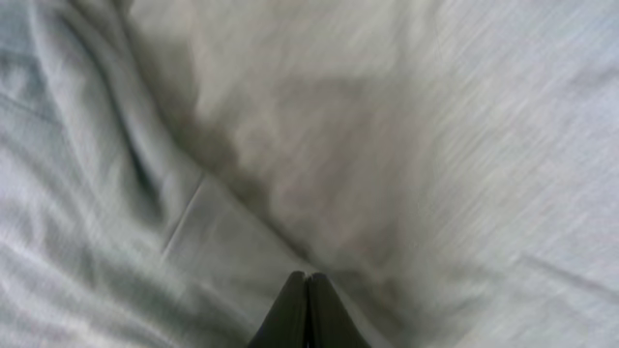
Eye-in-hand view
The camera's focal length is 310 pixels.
Q: How much distance separates the camera from the point at (484,150) in millimeters? Answer in a sentence.
A: In camera coordinates, the point at (484,150) has a depth of 116 millimeters.
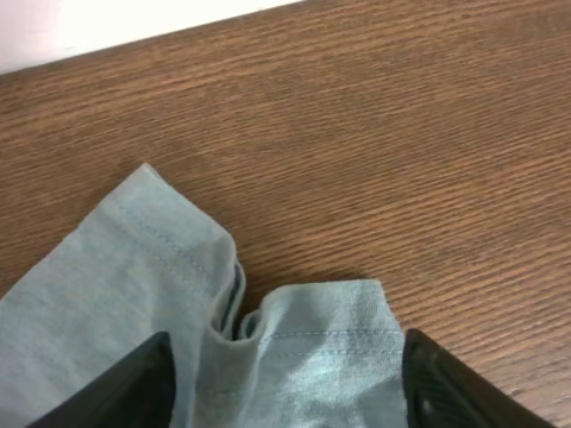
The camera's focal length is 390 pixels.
Q: How much distance separates the camera from the point at (556,87) in millimeters? Answer in a sentence.
A: In camera coordinates, the point at (556,87) has a depth of 145 millimeters.
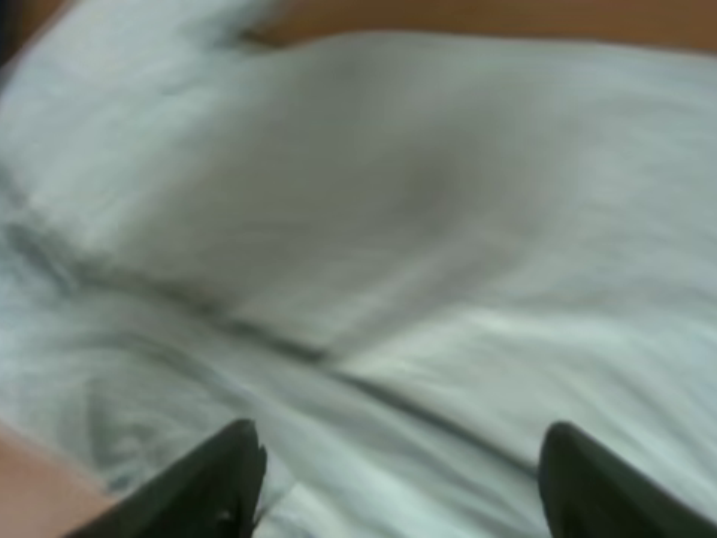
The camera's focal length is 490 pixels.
Q: How much distance separates the camera from the point at (372,124) in millimeters? Answer in a sentence.
A: In camera coordinates, the point at (372,124) has a depth of 273 millimeters.
